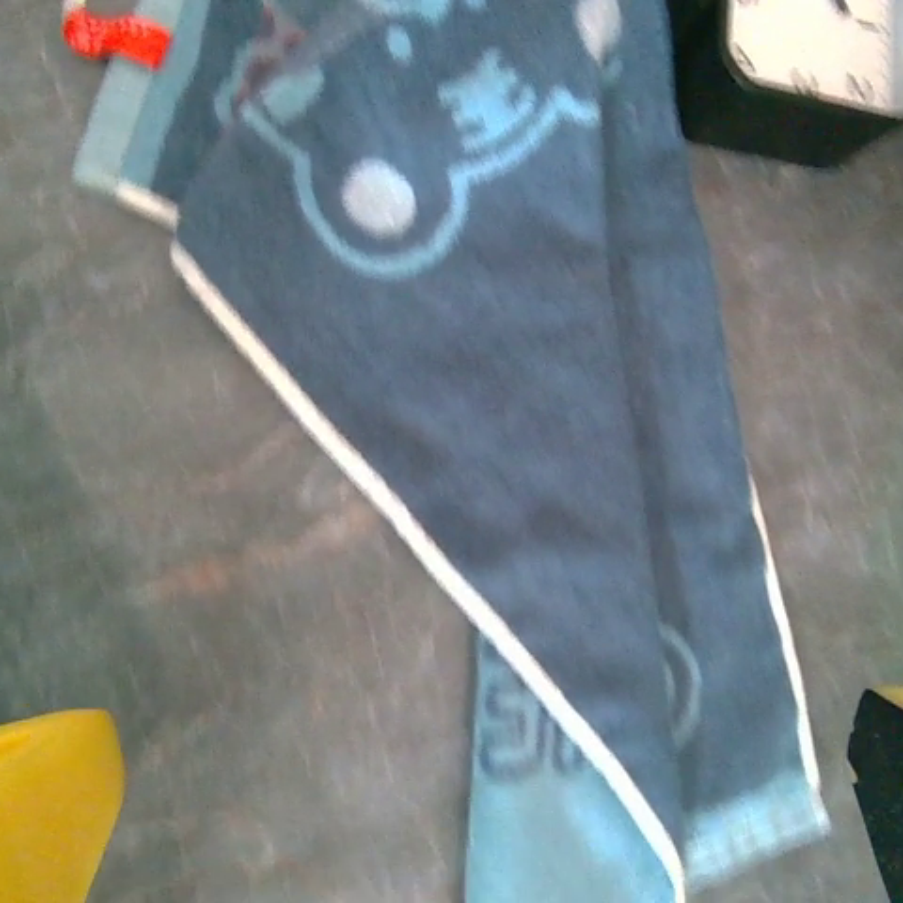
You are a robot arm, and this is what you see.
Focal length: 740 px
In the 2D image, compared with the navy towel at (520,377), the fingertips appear lower.
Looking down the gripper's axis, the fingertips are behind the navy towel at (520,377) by 20.1 centimetres.
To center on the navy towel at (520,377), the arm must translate right.
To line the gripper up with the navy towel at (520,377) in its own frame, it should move 1.4 centimetres to the right and 2.6 centimetres down.
